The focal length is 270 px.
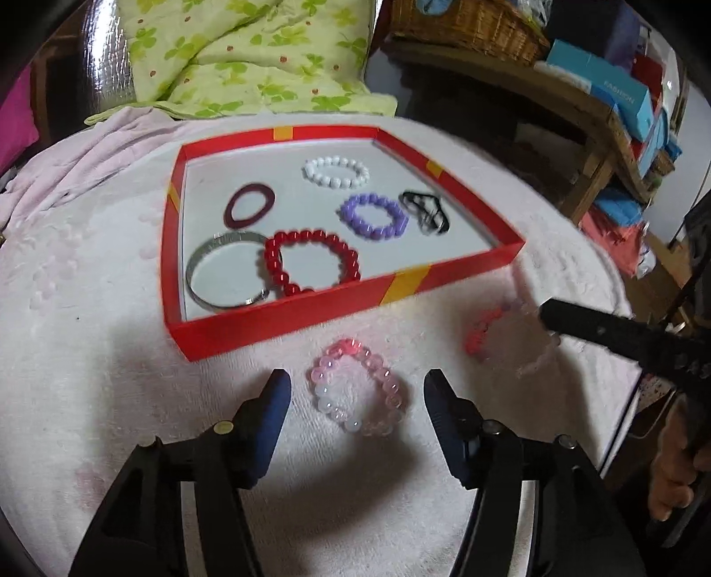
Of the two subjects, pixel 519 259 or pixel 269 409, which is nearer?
pixel 269 409

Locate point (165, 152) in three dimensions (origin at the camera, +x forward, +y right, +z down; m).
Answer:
(0.303, -0.301, -0.242)

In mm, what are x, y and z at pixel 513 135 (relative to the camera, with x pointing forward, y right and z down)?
(652, 516, -555)

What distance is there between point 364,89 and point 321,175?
68.6 centimetres

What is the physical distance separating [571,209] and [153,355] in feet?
2.551

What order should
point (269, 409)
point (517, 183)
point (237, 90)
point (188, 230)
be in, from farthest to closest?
point (237, 90), point (517, 183), point (188, 230), point (269, 409)

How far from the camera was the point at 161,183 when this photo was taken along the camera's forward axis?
0.746ft

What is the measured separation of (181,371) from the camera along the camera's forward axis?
11.9cm

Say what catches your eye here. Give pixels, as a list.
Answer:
- pink-and-white translucent bead bracelet [356,391]

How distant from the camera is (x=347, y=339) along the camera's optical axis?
14.5 cm

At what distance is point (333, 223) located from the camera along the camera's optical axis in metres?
0.201

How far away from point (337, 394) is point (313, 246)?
101 millimetres

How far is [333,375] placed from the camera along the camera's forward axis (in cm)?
13.2

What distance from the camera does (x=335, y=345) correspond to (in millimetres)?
142

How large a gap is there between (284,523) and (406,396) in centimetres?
8.6

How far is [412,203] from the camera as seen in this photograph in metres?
0.239

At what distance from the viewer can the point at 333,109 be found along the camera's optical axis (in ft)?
1.635
